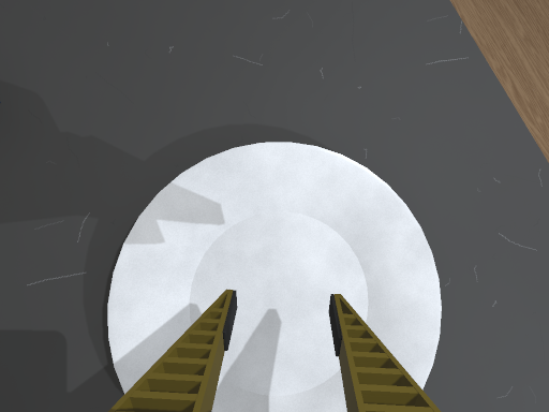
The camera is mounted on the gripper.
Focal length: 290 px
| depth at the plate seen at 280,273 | 19.5 cm. |
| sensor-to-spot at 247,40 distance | 21.0 cm. |
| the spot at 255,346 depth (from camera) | 19.0 cm. |
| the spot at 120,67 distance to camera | 19.9 cm. |
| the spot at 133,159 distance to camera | 19.6 cm. |
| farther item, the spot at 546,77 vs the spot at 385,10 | The spot at 546,77. |
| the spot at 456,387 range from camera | 20.4 cm. |
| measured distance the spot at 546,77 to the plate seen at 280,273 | 176.2 cm. |
